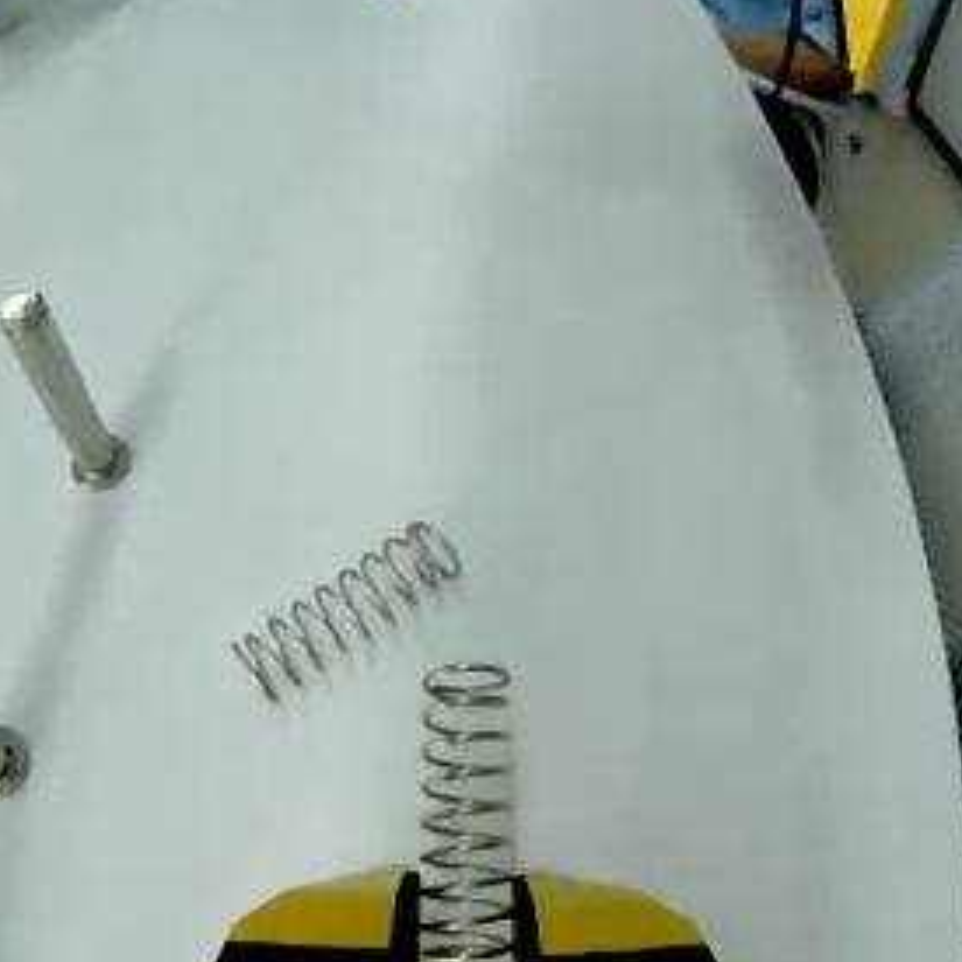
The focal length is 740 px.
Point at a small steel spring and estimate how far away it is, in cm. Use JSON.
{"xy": [460, 753], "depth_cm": 15.0}
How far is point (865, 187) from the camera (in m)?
1.809
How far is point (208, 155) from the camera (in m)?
0.265
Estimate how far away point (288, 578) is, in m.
0.169
